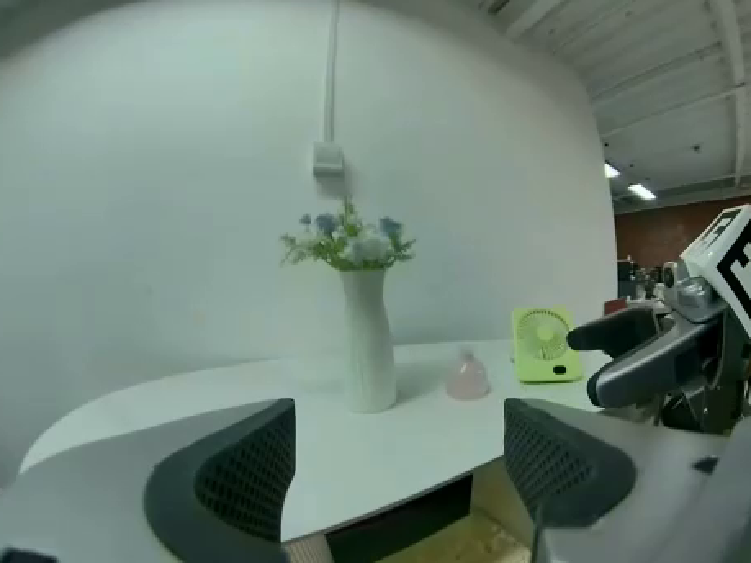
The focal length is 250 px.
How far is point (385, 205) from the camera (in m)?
0.777
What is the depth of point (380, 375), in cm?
37.7
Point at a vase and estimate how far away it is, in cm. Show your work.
Pixel: (367, 342)
Opposite edges: (347, 343), (391, 340)
Size in pixels = sqrt((391 - 347)^2 + (343 - 340)^2) = 44 px
True size ≈ 7.1 cm
Distance = focal length * true size / size in pixels = 250 * 7.1 / 44 = 40.3 cm
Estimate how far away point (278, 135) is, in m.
0.639
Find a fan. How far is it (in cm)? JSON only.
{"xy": [542, 346], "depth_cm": 45.3}
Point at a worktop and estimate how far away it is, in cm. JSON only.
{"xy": [208, 388], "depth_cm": 42.6}
